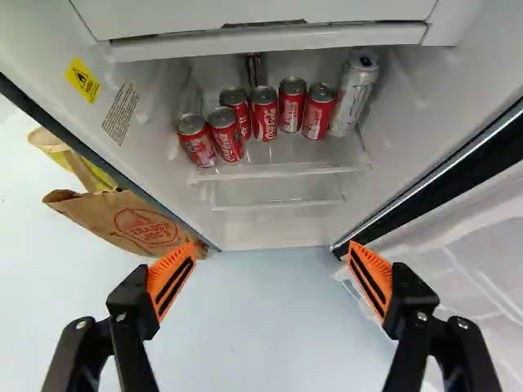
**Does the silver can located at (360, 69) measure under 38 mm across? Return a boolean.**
False

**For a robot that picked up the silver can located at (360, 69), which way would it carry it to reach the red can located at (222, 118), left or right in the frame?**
Left

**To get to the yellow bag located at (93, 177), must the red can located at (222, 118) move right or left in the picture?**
Left

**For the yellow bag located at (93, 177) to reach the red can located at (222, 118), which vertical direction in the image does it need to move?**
Up

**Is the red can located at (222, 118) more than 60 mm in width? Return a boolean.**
False

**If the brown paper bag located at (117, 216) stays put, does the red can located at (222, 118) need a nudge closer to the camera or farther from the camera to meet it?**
Farther

